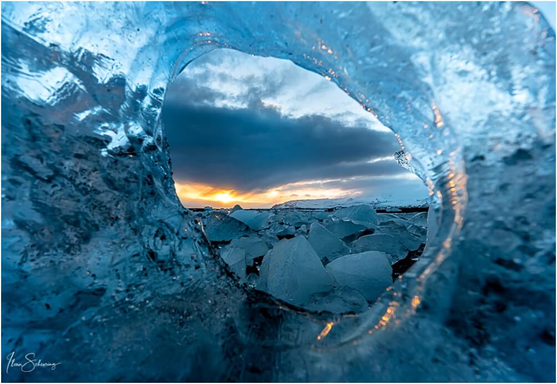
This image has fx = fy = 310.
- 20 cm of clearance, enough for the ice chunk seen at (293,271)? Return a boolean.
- False
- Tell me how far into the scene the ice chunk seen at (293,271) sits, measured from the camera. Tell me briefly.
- The depth of the ice chunk seen at (293,271) is 1876 mm.
